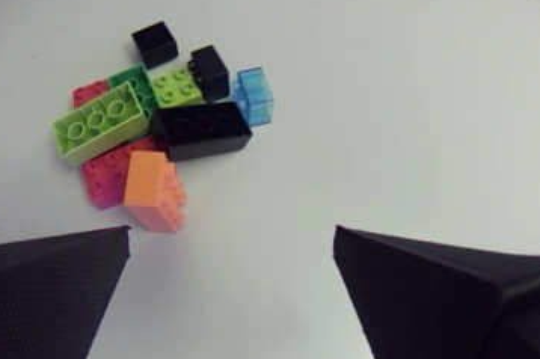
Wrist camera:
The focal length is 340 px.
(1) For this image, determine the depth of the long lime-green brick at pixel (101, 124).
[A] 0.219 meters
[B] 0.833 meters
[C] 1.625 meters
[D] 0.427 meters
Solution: A
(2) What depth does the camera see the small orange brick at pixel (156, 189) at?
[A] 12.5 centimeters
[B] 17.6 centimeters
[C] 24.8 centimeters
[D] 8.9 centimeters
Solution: B
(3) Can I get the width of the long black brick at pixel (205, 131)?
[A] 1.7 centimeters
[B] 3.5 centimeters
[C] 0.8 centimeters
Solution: B
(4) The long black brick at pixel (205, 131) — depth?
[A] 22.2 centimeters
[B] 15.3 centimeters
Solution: A
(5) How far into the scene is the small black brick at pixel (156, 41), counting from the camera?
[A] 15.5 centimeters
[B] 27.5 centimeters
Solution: B
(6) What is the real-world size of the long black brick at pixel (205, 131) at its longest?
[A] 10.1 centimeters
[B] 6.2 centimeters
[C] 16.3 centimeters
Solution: B
